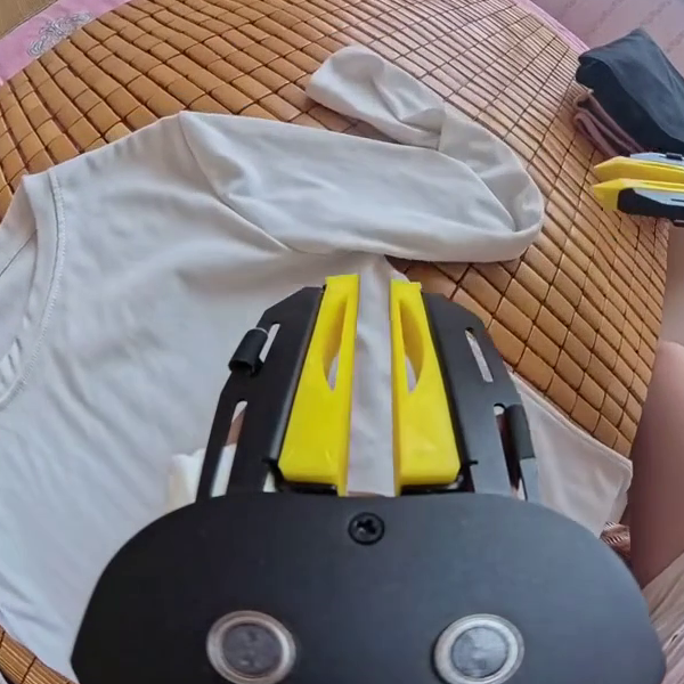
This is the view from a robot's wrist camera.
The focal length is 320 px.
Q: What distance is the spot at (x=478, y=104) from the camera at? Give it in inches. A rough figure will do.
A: 12 in
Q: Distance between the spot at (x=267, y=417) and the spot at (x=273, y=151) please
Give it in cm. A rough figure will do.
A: 24 cm
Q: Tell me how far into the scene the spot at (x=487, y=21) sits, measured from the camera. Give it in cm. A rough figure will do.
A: 34 cm
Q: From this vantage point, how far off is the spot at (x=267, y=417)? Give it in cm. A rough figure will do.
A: 8 cm
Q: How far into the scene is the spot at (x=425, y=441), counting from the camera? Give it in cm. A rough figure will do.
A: 7 cm
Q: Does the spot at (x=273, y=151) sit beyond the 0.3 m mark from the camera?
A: no
